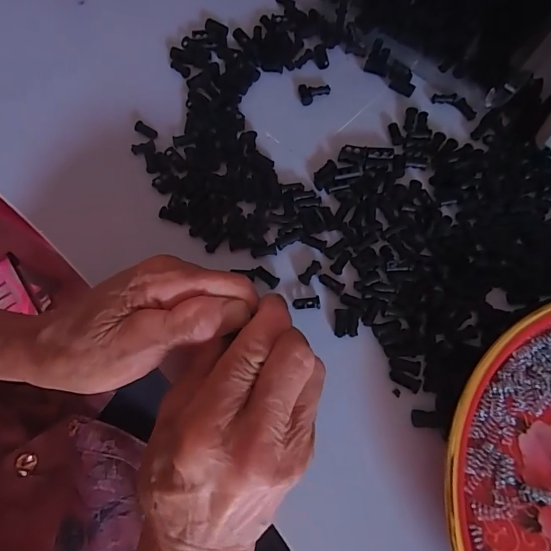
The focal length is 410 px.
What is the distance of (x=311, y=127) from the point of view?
0.294 metres

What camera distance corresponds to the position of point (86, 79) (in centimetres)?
48.3

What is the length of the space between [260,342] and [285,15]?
0.277m

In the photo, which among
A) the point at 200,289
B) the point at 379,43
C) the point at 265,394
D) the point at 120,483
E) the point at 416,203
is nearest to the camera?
the point at 265,394

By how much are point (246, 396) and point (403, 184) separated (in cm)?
18.0

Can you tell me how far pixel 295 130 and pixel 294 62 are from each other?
0.196 feet

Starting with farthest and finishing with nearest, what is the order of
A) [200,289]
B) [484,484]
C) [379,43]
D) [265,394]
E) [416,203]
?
[379,43] > [416,203] > [484,484] > [200,289] > [265,394]

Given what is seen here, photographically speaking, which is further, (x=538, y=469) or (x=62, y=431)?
(x=62, y=431)

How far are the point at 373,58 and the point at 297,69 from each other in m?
0.059

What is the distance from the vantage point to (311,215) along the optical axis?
27.0cm

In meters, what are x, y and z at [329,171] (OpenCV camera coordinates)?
(0.037, -0.072, 0.279)

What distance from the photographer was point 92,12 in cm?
41.4

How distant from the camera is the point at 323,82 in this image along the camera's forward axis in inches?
12.12

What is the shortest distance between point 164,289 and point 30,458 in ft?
0.620

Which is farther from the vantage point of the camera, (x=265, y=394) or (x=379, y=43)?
(x=379, y=43)

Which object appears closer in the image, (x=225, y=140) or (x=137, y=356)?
(x=137, y=356)

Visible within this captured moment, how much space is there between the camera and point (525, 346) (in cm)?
23.4

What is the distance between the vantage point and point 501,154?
284 mm

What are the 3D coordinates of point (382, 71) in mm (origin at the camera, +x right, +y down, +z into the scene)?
(82, -157, 308)

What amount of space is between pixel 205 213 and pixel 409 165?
0.475 ft

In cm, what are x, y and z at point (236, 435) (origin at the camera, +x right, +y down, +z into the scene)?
(-1.6, 6.3, 16.7)

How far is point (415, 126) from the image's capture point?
11.50 inches

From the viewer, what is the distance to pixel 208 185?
10.97 inches
